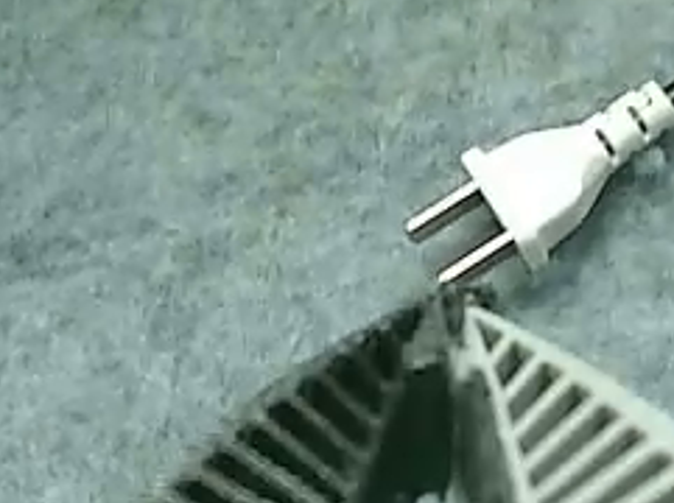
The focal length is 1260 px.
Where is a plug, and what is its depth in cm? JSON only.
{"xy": [538, 183], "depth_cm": 22.5}
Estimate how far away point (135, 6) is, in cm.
28.5
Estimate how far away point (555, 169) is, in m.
0.226
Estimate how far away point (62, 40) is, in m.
0.287
